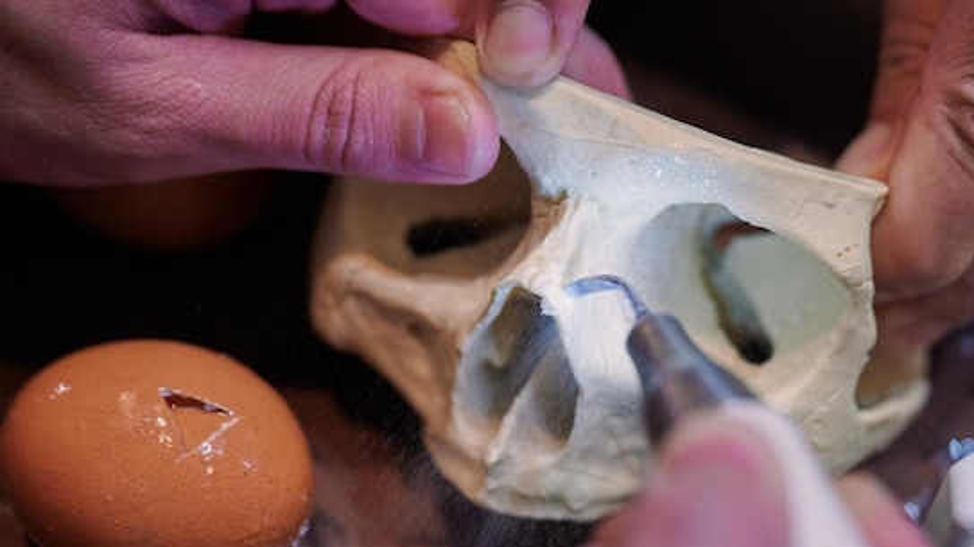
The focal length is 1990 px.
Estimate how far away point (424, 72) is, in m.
0.366
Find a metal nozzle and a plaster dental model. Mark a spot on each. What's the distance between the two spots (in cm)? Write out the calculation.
Metal nozzle: at (666, 363), depth ≈ 28.2 cm
Plaster dental model: at (571, 357), depth ≈ 37.6 cm
Gap across the image ≈ 1.3 cm
Depth gap = 37.6 - 28.2 = 9.4 cm
Total distance = √(gap across the image² + depth gap²) = √(1.3² + 9.4²) = 9.5 cm
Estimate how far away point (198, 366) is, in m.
0.379
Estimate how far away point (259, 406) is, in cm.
37.7
